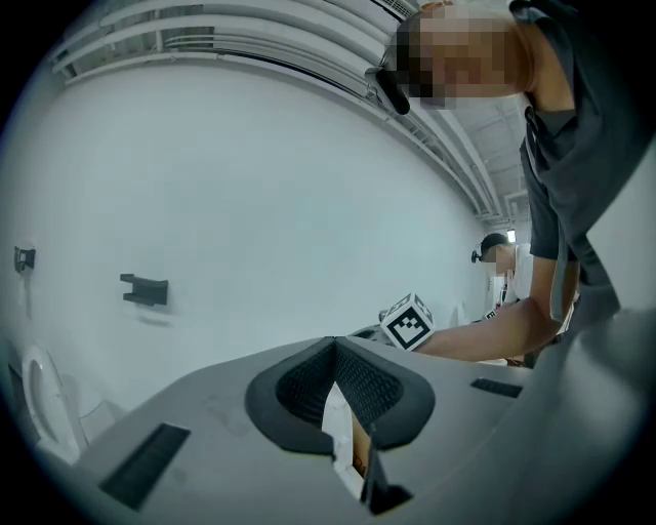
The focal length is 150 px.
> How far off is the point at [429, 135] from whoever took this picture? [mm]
The camera is 1087 millimeters from the point at [429, 135].
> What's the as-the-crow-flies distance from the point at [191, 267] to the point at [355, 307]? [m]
The distance is about 0.748 meters.
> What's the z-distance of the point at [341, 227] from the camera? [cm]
Somewhere near 77.5 centimeters.
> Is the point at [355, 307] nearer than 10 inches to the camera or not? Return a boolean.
false
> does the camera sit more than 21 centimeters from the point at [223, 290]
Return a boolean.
true
